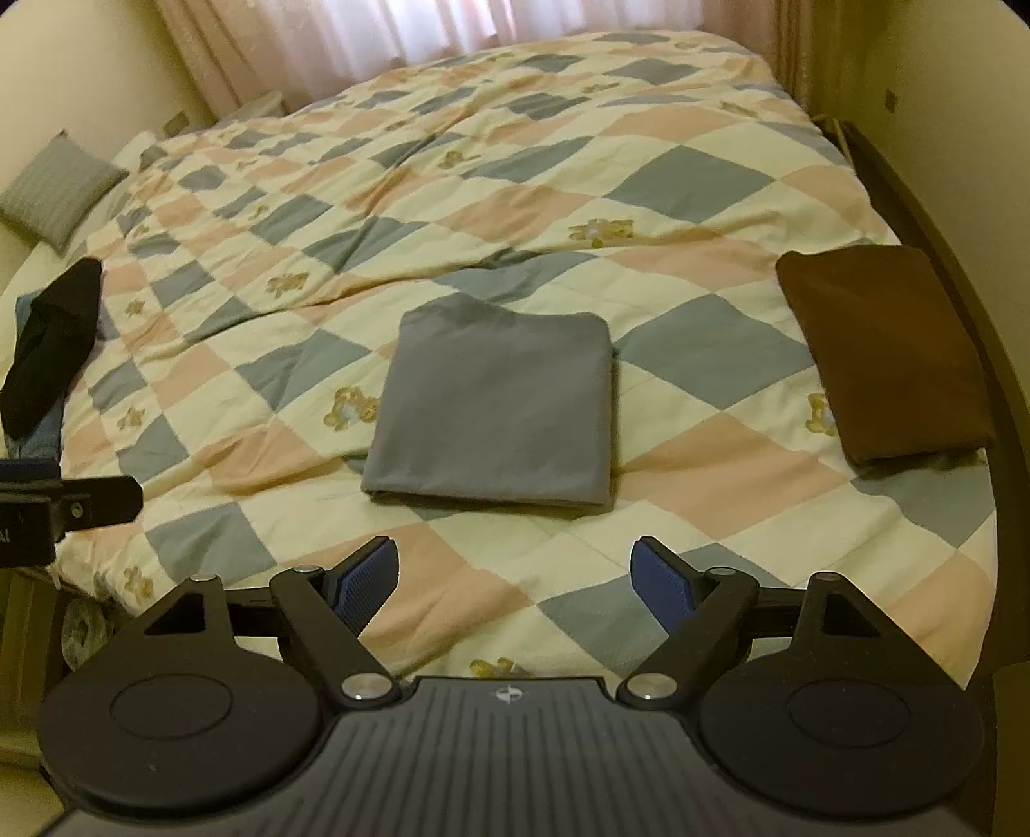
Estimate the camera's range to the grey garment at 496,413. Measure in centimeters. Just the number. 42.1
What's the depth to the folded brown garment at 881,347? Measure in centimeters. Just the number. 35.7
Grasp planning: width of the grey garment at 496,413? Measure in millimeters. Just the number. 217
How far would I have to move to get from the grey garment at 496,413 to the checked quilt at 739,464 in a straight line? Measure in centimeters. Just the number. 21.7
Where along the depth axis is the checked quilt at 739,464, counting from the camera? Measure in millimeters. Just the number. 385
